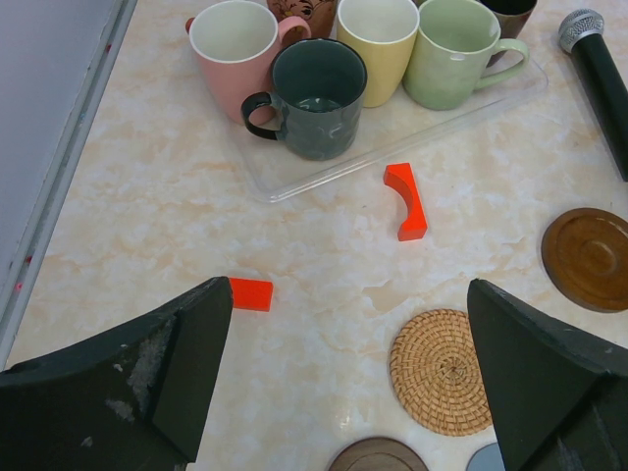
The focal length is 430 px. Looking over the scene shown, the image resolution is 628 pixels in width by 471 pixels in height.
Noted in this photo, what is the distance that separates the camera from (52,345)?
384mm

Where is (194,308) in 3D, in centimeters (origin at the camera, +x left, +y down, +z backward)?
(3.2, 2.0, -11.8)

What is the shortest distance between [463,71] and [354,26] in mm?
121

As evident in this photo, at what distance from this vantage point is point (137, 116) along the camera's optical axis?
0.488m

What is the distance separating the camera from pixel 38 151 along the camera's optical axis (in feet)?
1.626

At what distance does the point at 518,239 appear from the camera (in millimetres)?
417

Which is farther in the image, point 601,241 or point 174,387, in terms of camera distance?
point 601,241

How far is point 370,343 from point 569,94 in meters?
0.396

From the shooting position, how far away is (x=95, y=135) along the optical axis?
0.477 meters

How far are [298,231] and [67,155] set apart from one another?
292 mm

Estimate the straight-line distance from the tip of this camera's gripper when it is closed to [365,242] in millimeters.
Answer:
273

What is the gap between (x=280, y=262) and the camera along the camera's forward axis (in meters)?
0.412

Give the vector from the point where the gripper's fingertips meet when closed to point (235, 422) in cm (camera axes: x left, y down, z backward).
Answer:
(7.6, 13.5, -20.6)

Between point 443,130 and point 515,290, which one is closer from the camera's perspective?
point 515,290

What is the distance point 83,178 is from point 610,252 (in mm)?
546

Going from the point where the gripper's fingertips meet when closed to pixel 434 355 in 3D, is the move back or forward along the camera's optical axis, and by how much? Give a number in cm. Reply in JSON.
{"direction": "forward", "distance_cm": 21.8}

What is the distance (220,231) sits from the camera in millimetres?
427

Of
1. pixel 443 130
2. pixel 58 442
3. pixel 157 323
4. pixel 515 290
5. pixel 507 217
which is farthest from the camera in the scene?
pixel 443 130

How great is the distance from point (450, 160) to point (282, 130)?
0.611 feet

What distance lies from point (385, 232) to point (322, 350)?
0.434ft

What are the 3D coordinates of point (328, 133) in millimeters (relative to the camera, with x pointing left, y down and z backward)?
(-15, -98, -411)

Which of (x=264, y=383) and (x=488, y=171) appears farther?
(x=488, y=171)

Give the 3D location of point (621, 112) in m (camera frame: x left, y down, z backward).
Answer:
(-0.341, -0.137, -0.441)

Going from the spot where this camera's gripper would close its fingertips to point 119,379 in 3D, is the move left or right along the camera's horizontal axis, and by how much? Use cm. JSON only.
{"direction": "left", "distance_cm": 4.8}

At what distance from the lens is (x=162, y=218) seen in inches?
17.10

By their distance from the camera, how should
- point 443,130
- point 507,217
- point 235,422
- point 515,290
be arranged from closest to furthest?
point 235,422
point 515,290
point 507,217
point 443,130

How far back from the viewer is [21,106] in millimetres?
466
